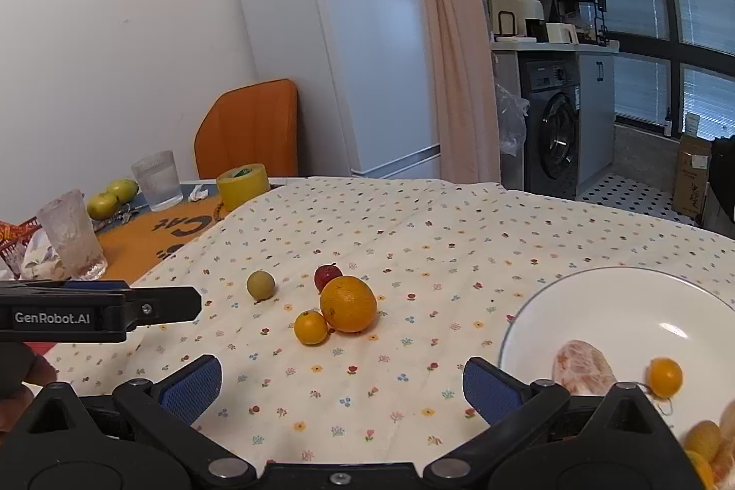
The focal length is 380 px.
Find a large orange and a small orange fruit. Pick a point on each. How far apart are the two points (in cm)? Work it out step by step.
Large orange: pixel (347, 301), depth ~ 26.9 cm
Small orange fruit: pixel (310, 330), depth ~ 27.5 cm
Offset across the image ~ 3.5 cm
Depth offset = 27.5 - 26.9 = 0.6 cm
Straight-line distance = sqrt(offset across the image**2 + depth offset**2) = sqrt(3.5**2 + 0.6**2) = 3.6 cm
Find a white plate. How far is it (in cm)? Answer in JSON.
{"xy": [637, 314], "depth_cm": 20.6}
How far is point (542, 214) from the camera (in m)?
0.38
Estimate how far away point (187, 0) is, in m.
1.01
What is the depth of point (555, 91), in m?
1.39
